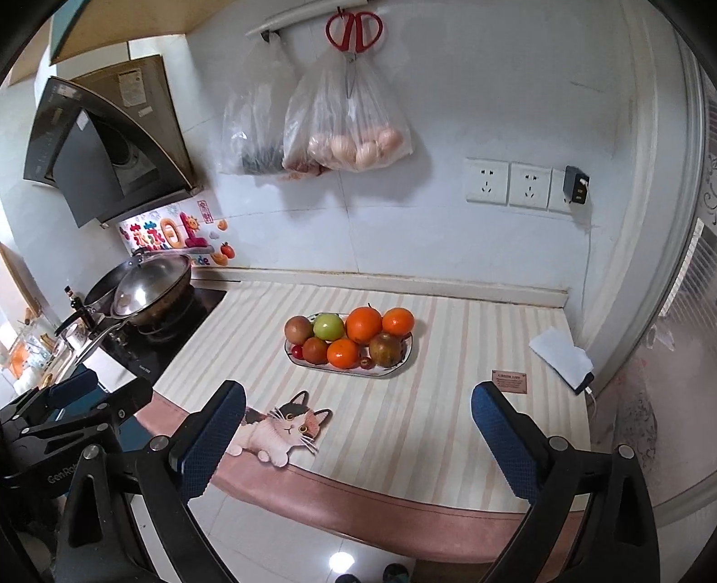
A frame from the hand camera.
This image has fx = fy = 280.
[request] Check whether the distance from the camera to the spot at pixel <270, 274> is below 50 cm.
[reply] No
[request] Check whether the distance from the camera to the spot at pixel <199, 259> is below 150 cm.
[reply] Yes
[request] So how far away from us is the spot at pixel <382, 144> in this picture? I need it in centimeters. Just the number.
[reply] 42.6
[request] 20 cm — is the spot at pixel <248, 129> closer than that to the camera?
[reply] No
[request] If I drew a straight line from the spot at pixel <120, 268> to the spot at pixel <382, 144>, how long would it be? I need it in centimeters. Just the number.
[reply] 121.5
[request] Figure out the depth difference between the spot at pixel <120, 268> and the closer spot at pixel <383, 424>
I need it in centimeters. Just the number.
[reply] 47.1
